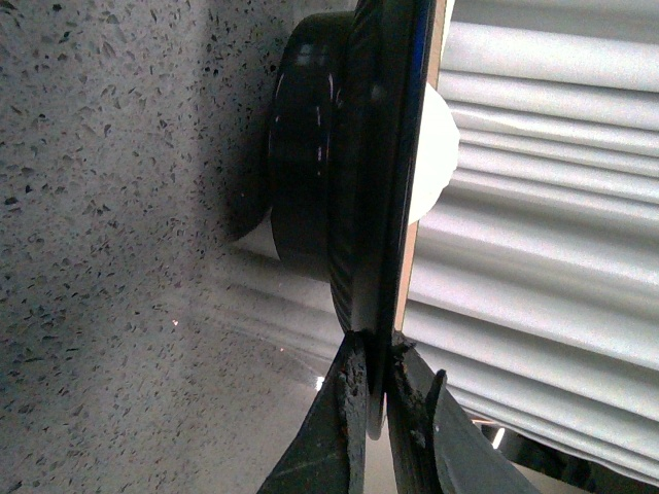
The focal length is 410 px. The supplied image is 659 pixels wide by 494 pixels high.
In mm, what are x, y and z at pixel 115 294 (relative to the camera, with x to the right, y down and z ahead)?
(-63, 13, 119)

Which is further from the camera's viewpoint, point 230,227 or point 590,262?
point 590,262

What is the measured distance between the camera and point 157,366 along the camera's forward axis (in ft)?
0.483

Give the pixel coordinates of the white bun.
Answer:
(435, 154)

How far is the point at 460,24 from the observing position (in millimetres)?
541

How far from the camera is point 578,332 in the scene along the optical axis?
1.864 ft

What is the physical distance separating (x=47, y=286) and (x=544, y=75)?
1.835ft

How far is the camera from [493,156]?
54.6 cm

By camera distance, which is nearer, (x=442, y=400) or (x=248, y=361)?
(x=442, y=400)

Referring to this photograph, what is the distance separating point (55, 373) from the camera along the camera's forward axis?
0.105 m

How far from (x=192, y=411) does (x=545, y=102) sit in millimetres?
520

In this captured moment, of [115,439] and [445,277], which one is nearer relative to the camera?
[115,439]

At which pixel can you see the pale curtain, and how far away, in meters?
[556,206], 0.536 meters

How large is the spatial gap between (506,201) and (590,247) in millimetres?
122

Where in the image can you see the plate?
[360,185]

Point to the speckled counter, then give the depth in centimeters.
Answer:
[104,206], 10.7 centimeters

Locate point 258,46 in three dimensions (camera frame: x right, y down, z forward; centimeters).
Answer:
(-2.8, -8.1, 16.0)

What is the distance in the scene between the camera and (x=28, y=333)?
0.313 ft

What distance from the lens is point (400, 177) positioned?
0.076 metres

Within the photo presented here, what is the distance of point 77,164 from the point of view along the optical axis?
97 mm
